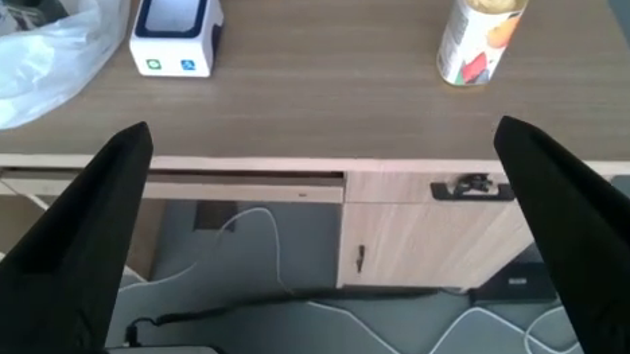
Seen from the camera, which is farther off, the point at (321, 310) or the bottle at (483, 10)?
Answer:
Ranking the point at (321, 310) and the bottle at (483, 10) by depth, the farther comes out as the point at (321, 310).
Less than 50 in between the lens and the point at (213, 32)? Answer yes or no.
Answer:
Yes.
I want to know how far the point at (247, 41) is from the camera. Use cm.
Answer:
The point at (247, 41) lies at roughly 59.7 cm from the camera.
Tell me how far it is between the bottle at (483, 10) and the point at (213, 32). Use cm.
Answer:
The straight-line distance between the bottle at (483, 10) and the point at (213, 32) is 32.5 cm.
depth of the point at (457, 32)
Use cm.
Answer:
The point at (457, 32) is at a depth of 48.6 cm.
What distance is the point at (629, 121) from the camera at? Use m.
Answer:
The distance between the lens and the point at (629, 121) is 0.535 m.
